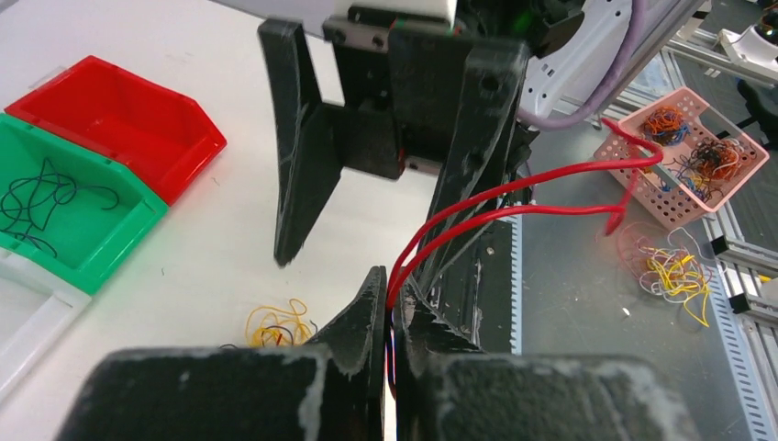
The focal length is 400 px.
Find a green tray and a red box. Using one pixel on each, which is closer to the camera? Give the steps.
Green tray: at (79, 243), depth ≈ 43.4 cm
Red box: at (130, 119), depth ≈ 52.9 cm
Compare the depths: 43.4 < 52.9
Closer to the camera: green tray
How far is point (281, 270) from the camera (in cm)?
48.1
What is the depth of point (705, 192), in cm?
69.6
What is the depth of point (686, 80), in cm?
103.5
